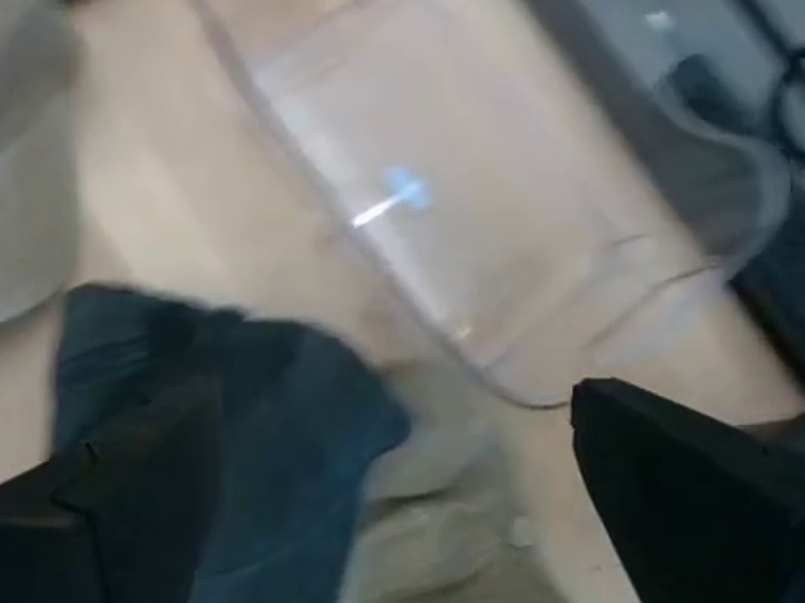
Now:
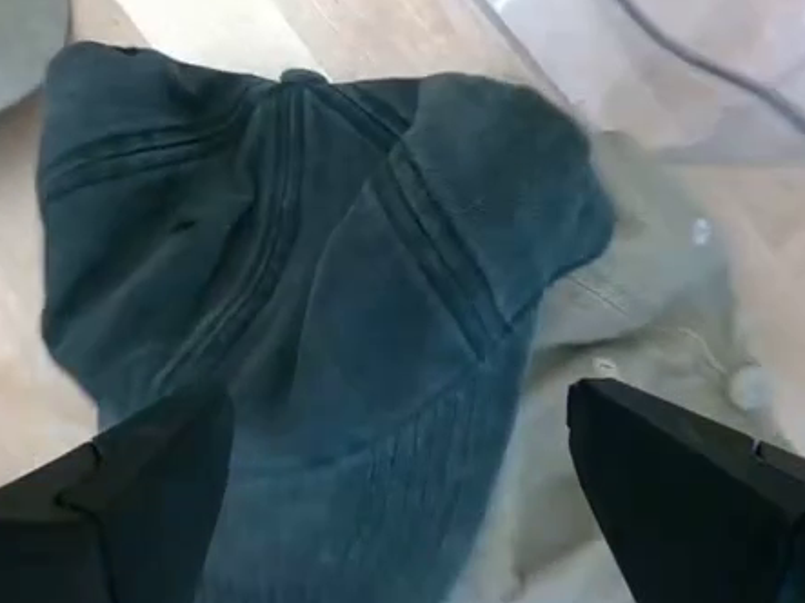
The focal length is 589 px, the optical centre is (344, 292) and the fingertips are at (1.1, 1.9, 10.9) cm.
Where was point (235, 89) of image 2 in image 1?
[186, 316]
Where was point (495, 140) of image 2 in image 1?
[339, 380]
